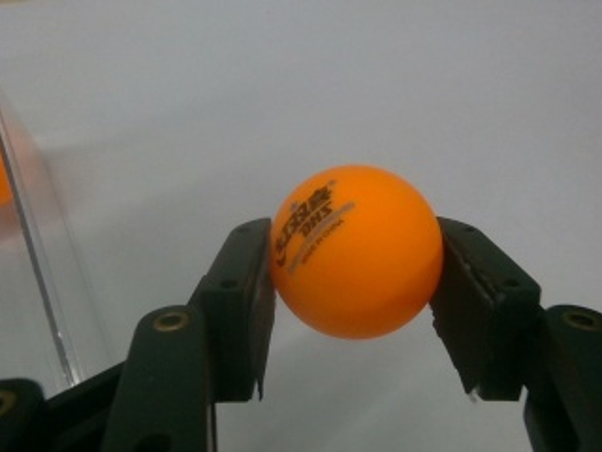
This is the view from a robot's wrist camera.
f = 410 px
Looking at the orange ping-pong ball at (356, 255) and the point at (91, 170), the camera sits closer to the orange ping-pong ball at (356, 255).
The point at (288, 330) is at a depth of 7.3 inches.
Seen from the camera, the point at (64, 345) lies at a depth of 6.6 inches.
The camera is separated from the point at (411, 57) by 11.2 inches.
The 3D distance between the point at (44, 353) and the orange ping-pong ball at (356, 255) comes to 5.9 inches.
